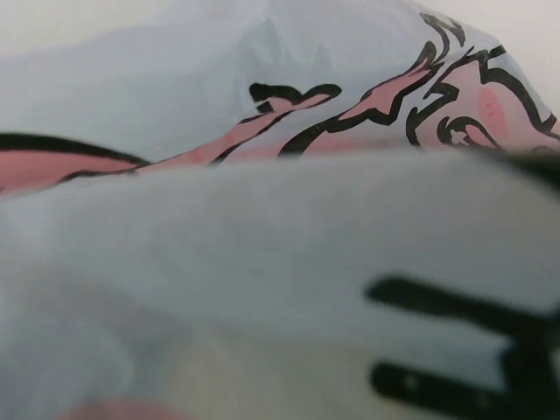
**Question:** How far away from the viewer does the spot at x=22, y=17 sit? Report lengths in m.
**Answer:** 0.143 m.

**Question:** Please tell me the depth of the spot at x=73, y=20 as seen from the camera. Report lengths in m.
**Answer:** 0.146 m.

**Question:** How much distance separates the camera from the spot at x=78, y=17? Report lengths in m.
**Answer:** 0.146 m.

